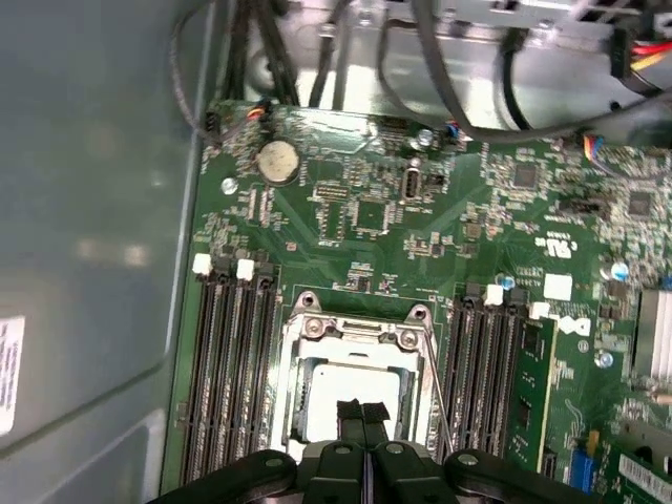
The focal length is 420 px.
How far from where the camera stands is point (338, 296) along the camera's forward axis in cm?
20.7

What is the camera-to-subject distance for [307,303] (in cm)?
20.8

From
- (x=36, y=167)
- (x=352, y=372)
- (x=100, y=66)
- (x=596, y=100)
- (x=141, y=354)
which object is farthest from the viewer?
(x=596, y=100)

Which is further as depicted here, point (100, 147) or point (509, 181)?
point (509, 181)

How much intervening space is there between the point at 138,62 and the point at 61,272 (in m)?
0.08

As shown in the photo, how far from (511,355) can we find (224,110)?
0.615 ft

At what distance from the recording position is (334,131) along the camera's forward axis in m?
0.21

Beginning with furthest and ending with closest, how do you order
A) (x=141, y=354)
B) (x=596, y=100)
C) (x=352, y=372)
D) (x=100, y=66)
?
1. (x=596, y=100)
2. (x=352, y=372)
3. (x=141, y=354)
4. (x=100, y=66)

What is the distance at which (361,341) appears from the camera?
0.656ft

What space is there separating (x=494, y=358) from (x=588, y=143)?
109 millimetres

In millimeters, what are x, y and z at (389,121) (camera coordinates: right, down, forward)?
(26, -68, 207)

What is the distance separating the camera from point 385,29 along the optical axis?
223 millimetres

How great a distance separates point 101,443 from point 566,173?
0.24m

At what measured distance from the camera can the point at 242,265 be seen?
0.625 feet

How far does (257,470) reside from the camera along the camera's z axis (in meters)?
0.10

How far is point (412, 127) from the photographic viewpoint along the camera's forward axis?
8.18 inches

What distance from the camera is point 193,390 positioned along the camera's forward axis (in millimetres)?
204

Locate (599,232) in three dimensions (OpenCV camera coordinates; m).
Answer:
(0.131, -0.013, 0.205)

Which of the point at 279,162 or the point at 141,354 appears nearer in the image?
the point at 141,354

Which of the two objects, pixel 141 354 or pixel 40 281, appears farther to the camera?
pixel 141 354

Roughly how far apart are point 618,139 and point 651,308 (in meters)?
0.09

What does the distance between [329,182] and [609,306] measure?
15.2 centimetres

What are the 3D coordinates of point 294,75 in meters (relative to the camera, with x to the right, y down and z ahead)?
(-0.023, -0.100, 0.226)
